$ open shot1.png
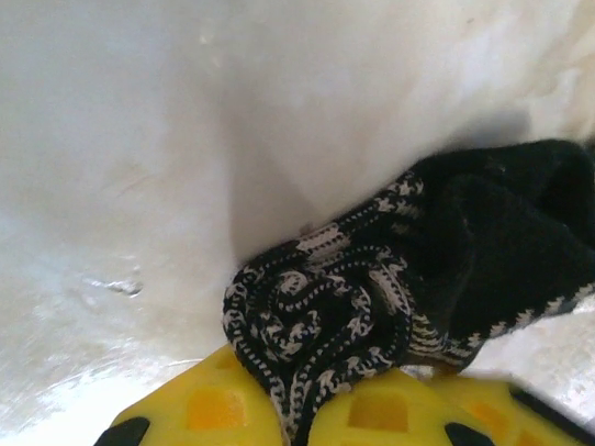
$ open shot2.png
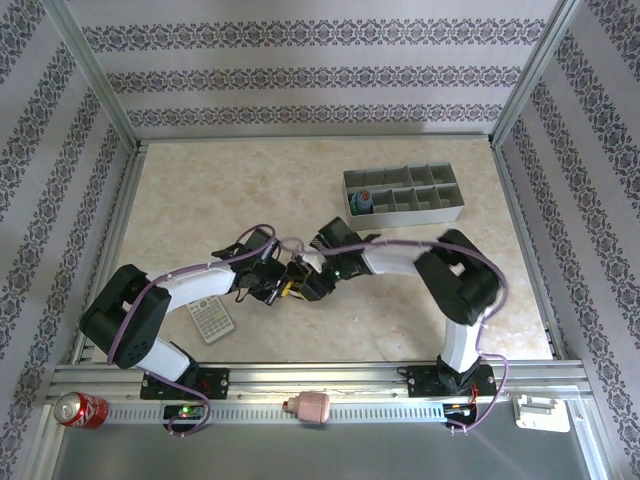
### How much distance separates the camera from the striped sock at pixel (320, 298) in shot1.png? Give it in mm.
80 mm

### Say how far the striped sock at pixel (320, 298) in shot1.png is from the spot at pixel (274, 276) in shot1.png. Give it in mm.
10 mm

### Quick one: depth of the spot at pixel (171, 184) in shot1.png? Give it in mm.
69 mm

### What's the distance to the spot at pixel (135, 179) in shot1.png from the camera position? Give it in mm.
65 mm

